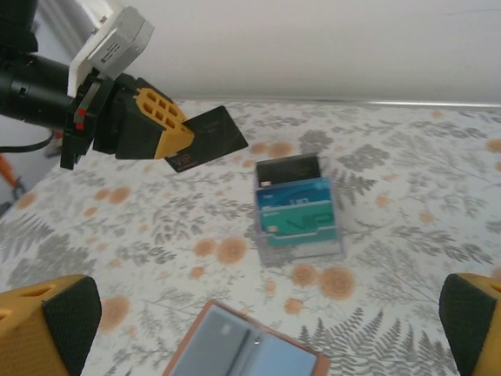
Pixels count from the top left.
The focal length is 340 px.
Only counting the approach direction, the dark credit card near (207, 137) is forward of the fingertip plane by 9.5 in.
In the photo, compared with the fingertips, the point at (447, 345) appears lower.
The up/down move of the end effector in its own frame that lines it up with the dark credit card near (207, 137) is 1.9 in down.
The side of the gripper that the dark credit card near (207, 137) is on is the left.
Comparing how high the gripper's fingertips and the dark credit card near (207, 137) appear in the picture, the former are lower.
